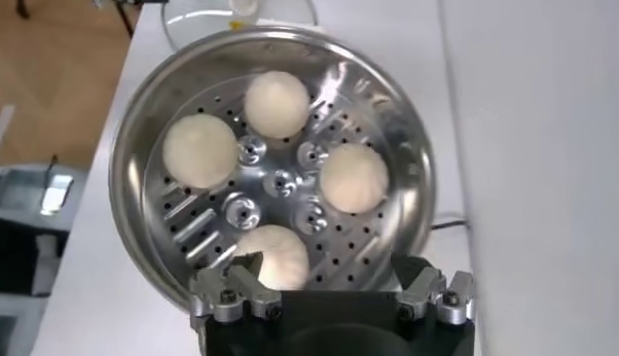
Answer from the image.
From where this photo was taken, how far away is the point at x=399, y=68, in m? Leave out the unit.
0.646
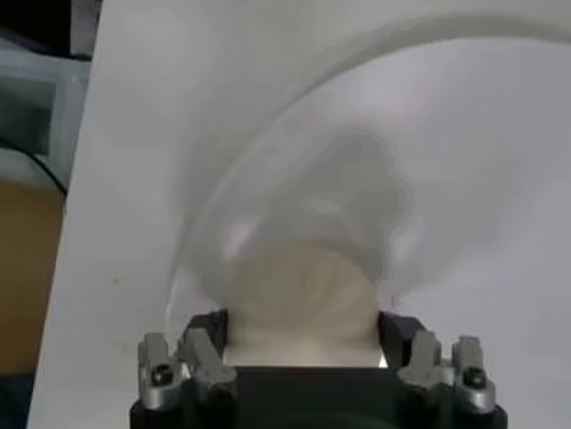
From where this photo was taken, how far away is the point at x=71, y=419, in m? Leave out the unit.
0.255
